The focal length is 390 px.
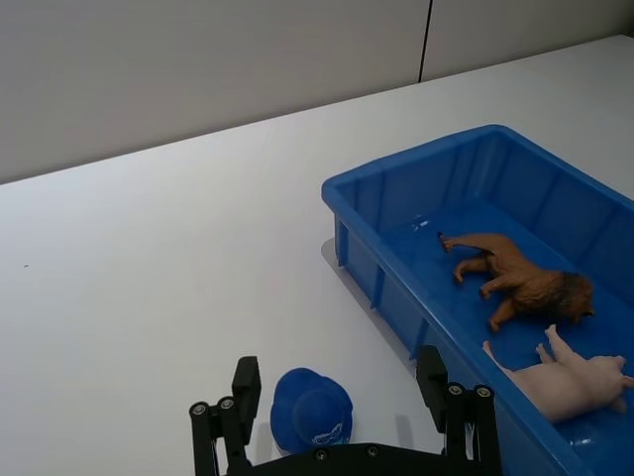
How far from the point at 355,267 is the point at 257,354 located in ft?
0.31

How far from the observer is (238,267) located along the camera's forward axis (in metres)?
0.32

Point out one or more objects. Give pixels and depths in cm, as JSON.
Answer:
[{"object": "lion", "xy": [520, 283], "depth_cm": 26.0}, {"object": "pig", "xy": [580, 381], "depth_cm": 21.1}, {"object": "box", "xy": [416, 160], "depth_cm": 30.0}]

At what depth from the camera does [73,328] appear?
274 millimetres

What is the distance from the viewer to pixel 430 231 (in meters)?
0.34

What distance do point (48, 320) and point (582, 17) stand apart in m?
0.83

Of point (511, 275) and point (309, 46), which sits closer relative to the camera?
point (511, 275)

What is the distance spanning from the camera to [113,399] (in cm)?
23.9

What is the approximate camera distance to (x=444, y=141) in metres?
0.31

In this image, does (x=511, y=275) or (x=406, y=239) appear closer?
(x=511, y=275)

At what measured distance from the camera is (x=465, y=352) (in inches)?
7.18

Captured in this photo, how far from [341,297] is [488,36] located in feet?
1.64

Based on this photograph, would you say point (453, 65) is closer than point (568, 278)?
No

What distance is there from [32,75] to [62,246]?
17.4 cm

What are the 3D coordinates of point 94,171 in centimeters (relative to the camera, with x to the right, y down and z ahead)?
(-24.0, -6.5, 41.4)

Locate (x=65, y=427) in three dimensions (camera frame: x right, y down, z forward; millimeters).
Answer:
(-148, 115, 227)

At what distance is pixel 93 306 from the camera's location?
0.944 feet

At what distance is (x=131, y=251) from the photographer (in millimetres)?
329
